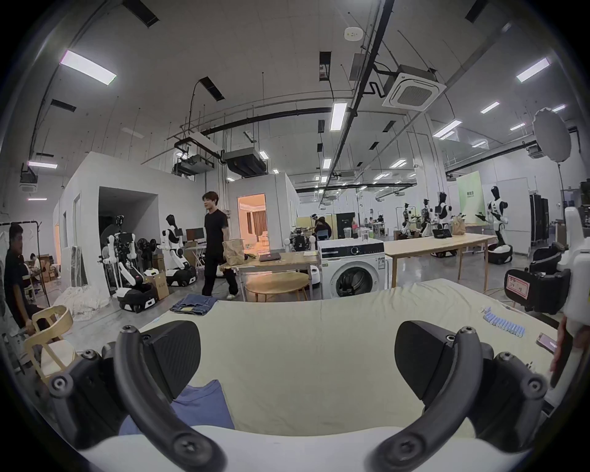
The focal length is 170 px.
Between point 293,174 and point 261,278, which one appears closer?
point 261,278

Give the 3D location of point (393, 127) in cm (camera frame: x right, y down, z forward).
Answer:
(446.3, -500.4, 616.4)

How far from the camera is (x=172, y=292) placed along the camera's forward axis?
276.0 centimetres

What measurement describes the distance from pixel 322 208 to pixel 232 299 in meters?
6.25

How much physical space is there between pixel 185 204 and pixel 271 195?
3.11 meters

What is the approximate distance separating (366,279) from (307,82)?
4364 millimetres

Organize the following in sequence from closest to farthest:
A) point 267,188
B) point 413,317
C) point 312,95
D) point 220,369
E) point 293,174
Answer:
point 220,369 < point 413,317 < point 312,95 < point 267,188 < point 293,174

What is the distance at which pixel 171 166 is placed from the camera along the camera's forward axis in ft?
15.74

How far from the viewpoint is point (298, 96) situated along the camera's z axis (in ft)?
11.51

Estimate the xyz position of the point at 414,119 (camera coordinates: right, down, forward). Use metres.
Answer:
(3.880, -3.786, 3.964)

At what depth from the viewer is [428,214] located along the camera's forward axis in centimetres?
429.3

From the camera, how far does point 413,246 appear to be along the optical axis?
1.53m

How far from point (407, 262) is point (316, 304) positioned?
3656 millimetres

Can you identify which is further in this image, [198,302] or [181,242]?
[181,242]

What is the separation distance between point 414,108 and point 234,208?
256.99 inches

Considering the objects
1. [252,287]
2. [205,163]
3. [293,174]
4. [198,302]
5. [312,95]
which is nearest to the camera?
[198,302]

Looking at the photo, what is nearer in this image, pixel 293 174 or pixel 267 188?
pixel 267 188

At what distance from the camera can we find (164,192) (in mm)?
4141

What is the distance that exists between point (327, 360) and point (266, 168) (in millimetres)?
6925

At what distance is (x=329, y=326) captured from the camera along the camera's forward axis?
2.452ft

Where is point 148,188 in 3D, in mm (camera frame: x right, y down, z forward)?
(-3931, -1291, 3507)

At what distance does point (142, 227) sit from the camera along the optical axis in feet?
12.84

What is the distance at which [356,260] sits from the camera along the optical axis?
1.45 m
